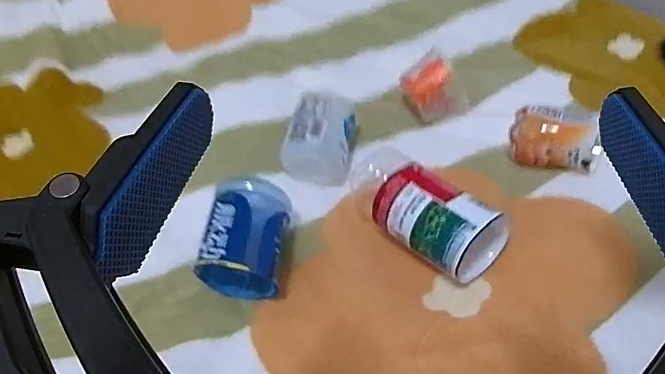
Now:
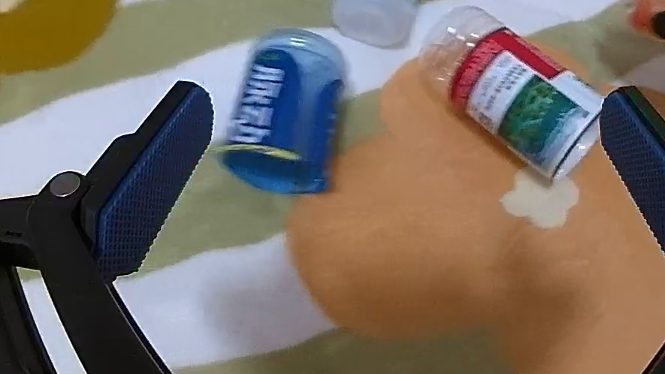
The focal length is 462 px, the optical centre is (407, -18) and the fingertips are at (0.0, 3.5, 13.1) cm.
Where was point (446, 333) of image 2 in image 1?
out of view
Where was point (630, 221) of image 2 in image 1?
[538, 310]
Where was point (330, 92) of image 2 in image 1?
[275, 222]
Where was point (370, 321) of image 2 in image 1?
out of view
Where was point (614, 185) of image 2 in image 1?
[522, 280]
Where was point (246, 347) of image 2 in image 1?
out of view
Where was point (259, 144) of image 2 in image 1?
[221, 259]
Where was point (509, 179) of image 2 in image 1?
[429, 282]
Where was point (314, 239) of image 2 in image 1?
[271, 331]
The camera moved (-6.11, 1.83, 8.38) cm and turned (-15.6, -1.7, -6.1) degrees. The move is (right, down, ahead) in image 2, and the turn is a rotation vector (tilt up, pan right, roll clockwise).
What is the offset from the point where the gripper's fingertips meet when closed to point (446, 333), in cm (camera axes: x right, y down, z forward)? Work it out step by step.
Match in image 1: out of view, so can't triangulate
Depth ≈ 20.3 cm
Right of the camera ≈ 2.2 cm
Down from the camera ≈ 19.8 cm
From the fingertips = (right, down, depth) - fingertips = (2.2, 19.8, 20.3) - (0.0, 3.5, 13.1) = (2.2, 16.3, 7.2) cm
If I closed now, would that point be between the fingertips? no
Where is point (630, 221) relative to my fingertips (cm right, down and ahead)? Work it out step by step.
Match in image 1: (538, 310)
Lens distortion: too large to triangulate
Depth ≈ 26.7 cm
Right of the camera ≈ 15.8 cm
Down from the camera ≈ 17.0 cm
From the fingertips = (right, down, depth) - fingertips = (15.8, 17.0, 26.7) - (0.0, 3.5, 13.1) = (15.8, 13.5, 13.6) cm
If I closed now, would that point be between the fingertips? no
